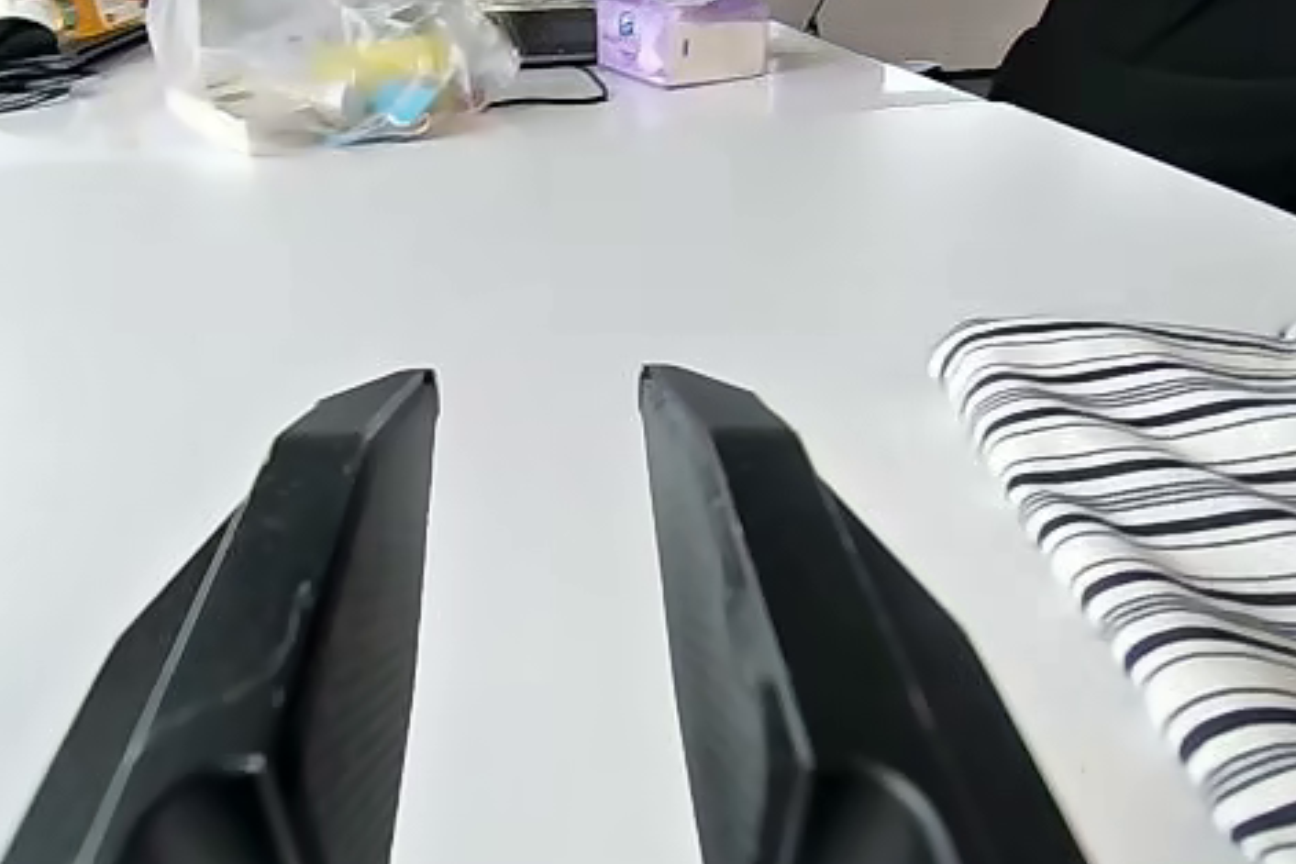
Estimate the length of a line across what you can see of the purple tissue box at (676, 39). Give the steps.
Actual size: about 14.6 cm
Edge pixels: (598, 39), (766, 39)
Size in pixels = 766 - 598 = 168 px
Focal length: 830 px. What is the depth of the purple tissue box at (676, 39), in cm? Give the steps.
Depth = focal length * actual size / size in pixels = 830 * 14.6 / 168 = 72.1 cm
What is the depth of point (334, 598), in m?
0.062
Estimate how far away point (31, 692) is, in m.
0.174
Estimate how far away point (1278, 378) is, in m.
0.263
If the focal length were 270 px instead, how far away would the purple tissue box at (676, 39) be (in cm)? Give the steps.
Depth = focal length * actual size / size in pixels = 270 * 14.6 / 168 = 23.5 cm
